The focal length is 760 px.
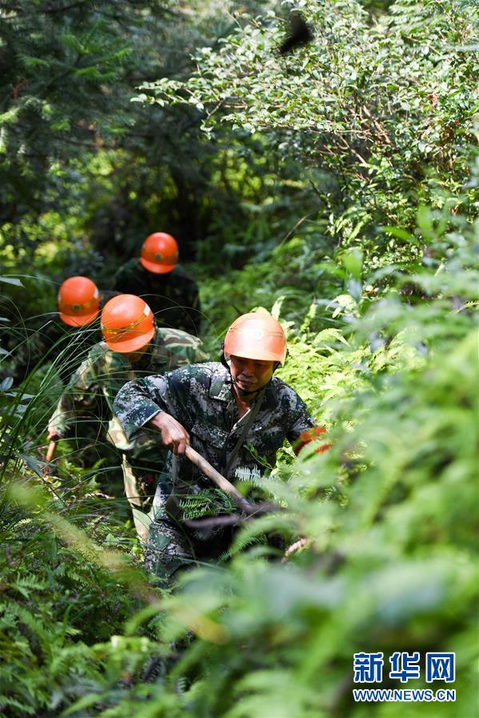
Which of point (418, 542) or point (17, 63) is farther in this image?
point (17, 63)

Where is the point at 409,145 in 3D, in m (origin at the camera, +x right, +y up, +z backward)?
(1.15, 1.45, -5.15)

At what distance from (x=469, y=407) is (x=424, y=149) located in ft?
11.7

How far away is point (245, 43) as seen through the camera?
549 cm

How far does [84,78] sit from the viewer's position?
630 centimetres

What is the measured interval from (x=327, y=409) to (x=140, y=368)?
230cm

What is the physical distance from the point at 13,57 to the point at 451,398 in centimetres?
626

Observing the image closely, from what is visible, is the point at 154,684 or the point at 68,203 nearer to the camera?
the point at 154,684

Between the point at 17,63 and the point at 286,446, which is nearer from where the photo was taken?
the point at 286,446

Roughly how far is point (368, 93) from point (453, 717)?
4623 millimetres

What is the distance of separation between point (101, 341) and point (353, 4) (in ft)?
10.4

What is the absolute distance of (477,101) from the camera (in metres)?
4.43

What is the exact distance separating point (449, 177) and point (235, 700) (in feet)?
12.1

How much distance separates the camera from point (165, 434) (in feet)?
12.3

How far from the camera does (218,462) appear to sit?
4.12 metres

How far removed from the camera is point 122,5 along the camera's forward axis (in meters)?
7.05

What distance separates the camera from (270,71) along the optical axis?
5.58 meters

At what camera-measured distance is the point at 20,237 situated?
33.6 ft

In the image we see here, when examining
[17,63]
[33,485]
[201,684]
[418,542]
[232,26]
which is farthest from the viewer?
[232,26]

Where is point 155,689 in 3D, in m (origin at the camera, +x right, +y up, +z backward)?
(-0.23, -0.89, -2.05)

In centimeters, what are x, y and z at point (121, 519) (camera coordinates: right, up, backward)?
(-76, -104, -490)

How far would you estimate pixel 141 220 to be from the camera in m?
12.6

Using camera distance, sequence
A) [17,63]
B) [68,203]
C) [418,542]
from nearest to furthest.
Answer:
[418,542]
[17,63]
[68,203]
